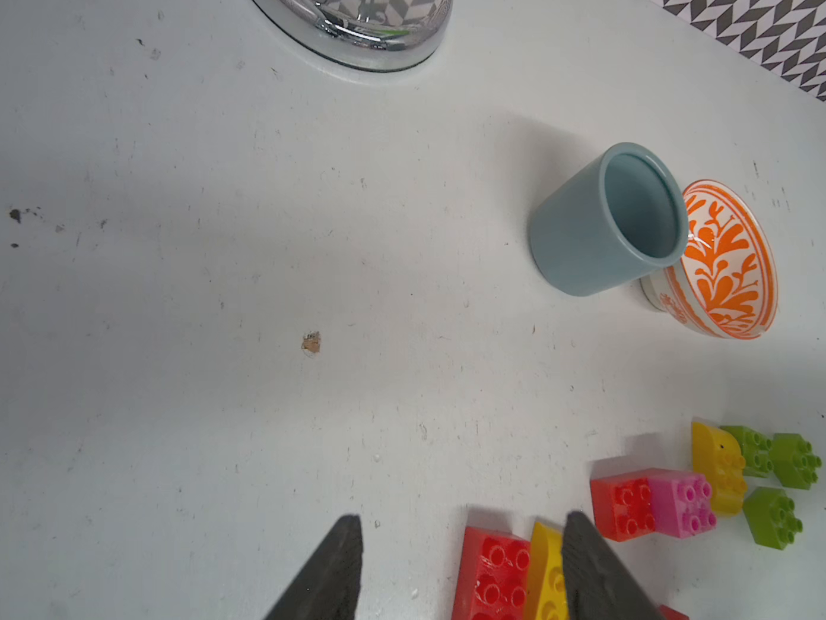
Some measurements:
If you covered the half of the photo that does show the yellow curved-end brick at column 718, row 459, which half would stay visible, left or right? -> left
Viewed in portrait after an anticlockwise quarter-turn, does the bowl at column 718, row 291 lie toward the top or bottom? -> top
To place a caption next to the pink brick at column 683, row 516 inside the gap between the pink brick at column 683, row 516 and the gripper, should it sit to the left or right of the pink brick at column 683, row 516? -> left
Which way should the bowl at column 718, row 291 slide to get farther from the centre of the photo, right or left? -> right
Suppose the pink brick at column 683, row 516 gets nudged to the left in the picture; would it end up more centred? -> yes
